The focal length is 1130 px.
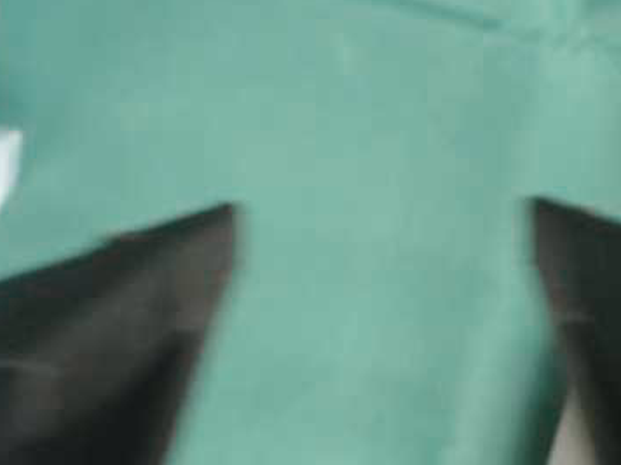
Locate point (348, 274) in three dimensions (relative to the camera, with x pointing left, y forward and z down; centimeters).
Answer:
(-1.3, 39.9, 1.5)

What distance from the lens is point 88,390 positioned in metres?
0.11

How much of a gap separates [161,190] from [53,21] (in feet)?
0.22

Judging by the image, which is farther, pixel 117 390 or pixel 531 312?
pixel 531 312

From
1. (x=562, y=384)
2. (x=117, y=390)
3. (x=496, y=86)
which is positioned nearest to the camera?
(x=117, y=390)

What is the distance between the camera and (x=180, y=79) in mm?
379

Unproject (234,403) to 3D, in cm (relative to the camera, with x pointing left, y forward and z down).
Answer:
(2.7, 42.0, 6.2)

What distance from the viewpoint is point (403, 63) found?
0.37 meters

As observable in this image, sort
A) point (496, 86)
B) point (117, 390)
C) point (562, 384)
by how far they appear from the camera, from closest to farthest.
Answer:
point (117, 390), point (496, 86), point (562, 384)

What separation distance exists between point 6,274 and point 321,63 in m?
0.14

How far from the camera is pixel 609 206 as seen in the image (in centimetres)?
38.1

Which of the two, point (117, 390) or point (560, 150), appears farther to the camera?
point (560, 150)

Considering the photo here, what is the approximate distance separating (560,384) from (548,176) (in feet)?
0.26

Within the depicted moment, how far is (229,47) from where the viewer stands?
1.227 feet

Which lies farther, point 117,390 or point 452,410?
point 452,410

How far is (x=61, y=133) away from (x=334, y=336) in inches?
4.64

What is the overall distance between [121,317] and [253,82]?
0.27 m

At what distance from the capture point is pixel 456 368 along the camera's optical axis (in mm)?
408

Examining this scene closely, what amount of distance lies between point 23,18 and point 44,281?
0.907 ft

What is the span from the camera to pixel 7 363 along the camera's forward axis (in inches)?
3.79

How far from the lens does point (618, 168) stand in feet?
1.24

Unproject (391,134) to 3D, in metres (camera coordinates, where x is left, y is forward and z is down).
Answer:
(-0.027, 0.380, -0.033)

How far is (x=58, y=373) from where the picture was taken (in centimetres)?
10.1
